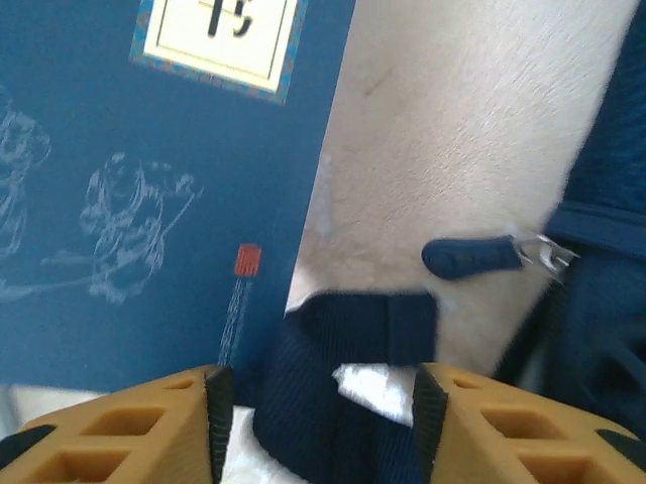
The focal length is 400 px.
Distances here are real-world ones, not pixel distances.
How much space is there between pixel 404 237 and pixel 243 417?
0.091 metres

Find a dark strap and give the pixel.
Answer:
(343, 334)

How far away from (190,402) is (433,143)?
10.3 cm

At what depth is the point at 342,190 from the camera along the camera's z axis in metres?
0.142

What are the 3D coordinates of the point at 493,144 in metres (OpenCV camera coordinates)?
(0.051, -0.029, 0.119)

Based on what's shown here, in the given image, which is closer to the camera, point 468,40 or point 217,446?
point 217,446

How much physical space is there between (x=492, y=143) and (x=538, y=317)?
0.052m

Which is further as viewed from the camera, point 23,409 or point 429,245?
point 23,409

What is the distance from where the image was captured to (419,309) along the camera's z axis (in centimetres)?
12.2

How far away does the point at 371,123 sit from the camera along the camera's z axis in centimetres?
14.0

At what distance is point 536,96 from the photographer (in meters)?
0.115

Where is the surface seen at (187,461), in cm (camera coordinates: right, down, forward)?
(-2.4, 3.8, 6.7)

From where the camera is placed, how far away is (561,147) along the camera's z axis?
109 millimetres

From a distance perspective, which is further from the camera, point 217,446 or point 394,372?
point 394,372

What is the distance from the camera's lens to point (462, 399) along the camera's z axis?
7.2 centimetres

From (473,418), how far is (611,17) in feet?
0.376

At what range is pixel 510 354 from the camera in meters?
0.109

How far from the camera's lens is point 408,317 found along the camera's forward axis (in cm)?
12.2
